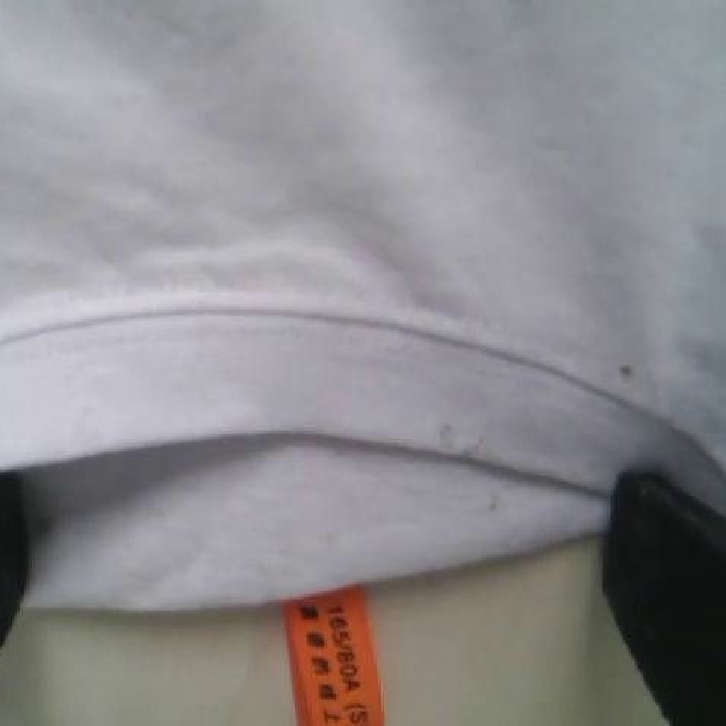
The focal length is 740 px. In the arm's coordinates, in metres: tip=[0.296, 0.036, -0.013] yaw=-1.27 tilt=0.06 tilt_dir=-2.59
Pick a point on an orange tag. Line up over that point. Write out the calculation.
Orange tag: at (335, 666)
Spot straight below the gripper: (323, 528)
Offset right in the image: about 0.002 m
Offset up in the image: about -0.020 m
Image right, in the arm's axes = (cos(yaw), sin(yaw)) = (cos(-1.27), sin(-1.27)) = (0.296, -0.955)
Image up, in the arm's axes = (-sin(yaw), cos(yaw)) = (0.955, 0.296)
Move = offset right * image right + offset up * image up = 0.002 * (0.296, -0.955) + (-0.020) * (0.955, 0.296) = (-0.019, -0.008) m
New position = tip + move = (0.296, 0.036) + (-0.019, -0.008) = (0.277, 0.028) m
Length of the move = sqrt((-0.019)^2 + (-0.008)^2) = 0.021 m
Lined up to begin with (within 0.02 m)? 0.021 >= 0.02, so no
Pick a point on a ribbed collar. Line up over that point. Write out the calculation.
Ribbed collar: at (288, 380)
Spot straight below the gripper: (323, 528)
Offset right in the image: about -0.005 m
Offset up in the image: about 0.031 m
Image right, in the arm's axes = (cos(yaw), sin(yaw)) = (cos(-1.27), sin(-1.27)) = (0.296, -0.955)
Image up, in the arm's axes = (-sin(yaw), cos(yaw)) = (0.955, 0.296)
Move = offset right * image right + offset up * image up = -0.005 * (0.296, -0.955) + 0.031 * (0.955, 0.296) = (0.028, 0.014) m
New position = tip + move = (0.296, 0.036) + (0.028, 0.014) = (0.324, 0.050) m
Length of the move = sqrt(0.028^2 + 0.014^2) = 0.031 m
Lined up to begin with (within 0.02 m)? 0.031 >= 0.02, so no
